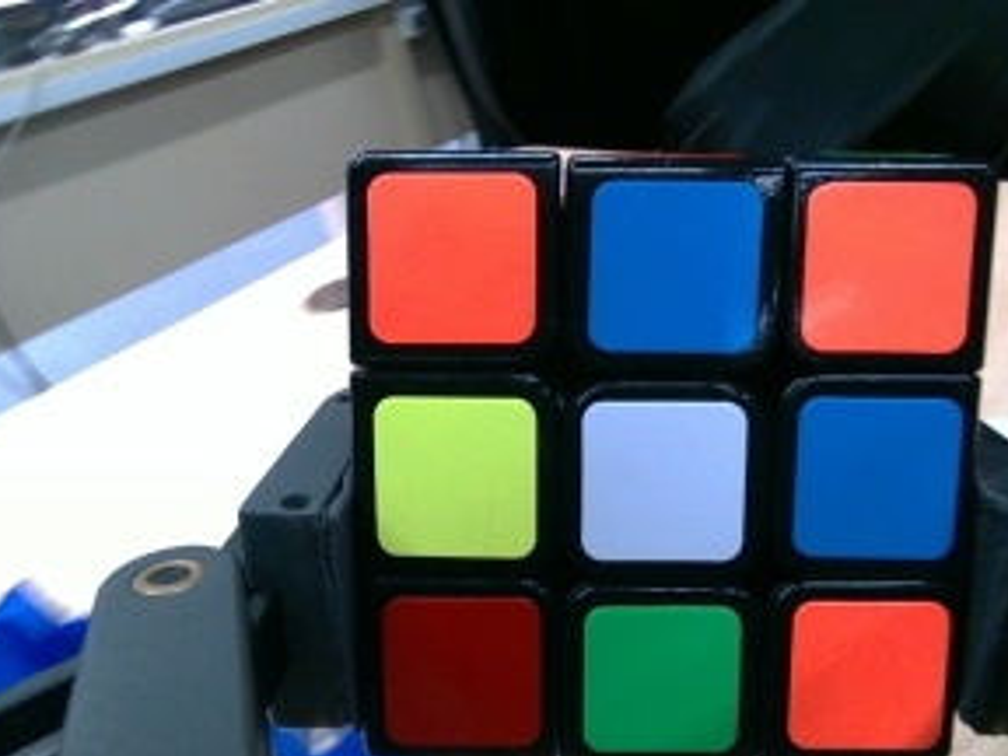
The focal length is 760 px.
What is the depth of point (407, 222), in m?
0.071
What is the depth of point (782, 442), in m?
0.073
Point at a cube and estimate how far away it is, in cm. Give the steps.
Pixel: (670, 460)
Edge pixels: (354, 453), (970, 464)
Size in the image = √((970 − 354)² + (464 − 453)²) = 616 px
Actual size ≈ 5.9 cm
Distance = focal length × actual size ÷ size in the image = 760 × 5.9 ÷ 616 = 7.3 cm
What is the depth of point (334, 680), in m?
0.073
